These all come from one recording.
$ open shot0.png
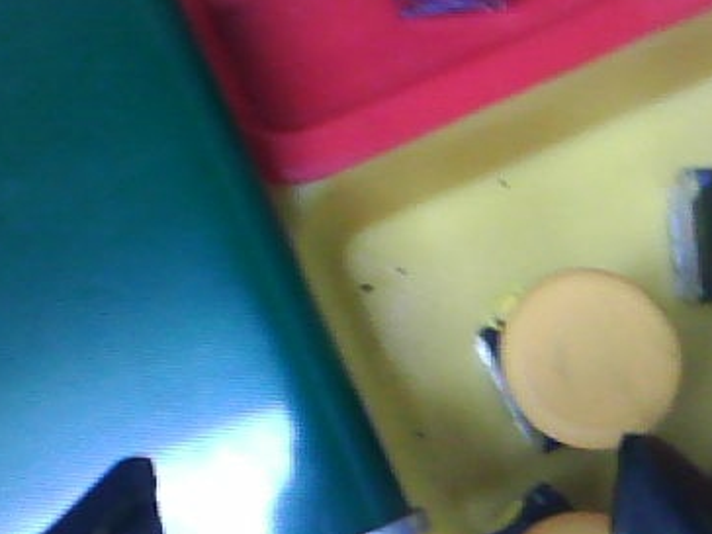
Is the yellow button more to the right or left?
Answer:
Right
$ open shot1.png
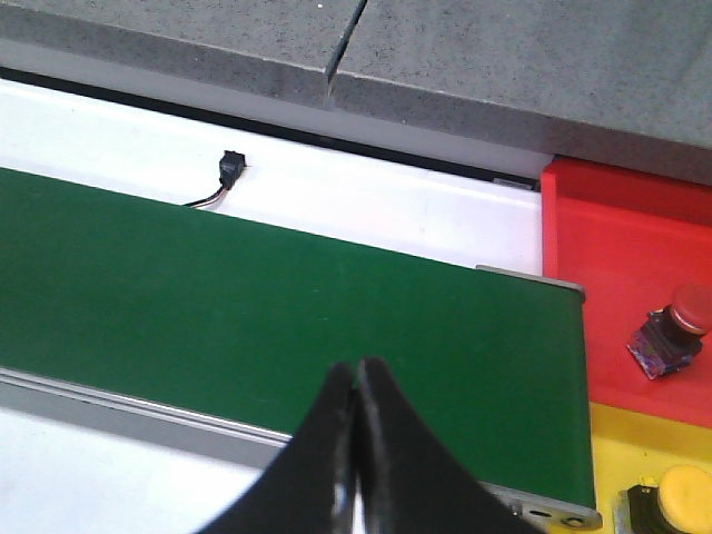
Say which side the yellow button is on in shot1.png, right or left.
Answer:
Right
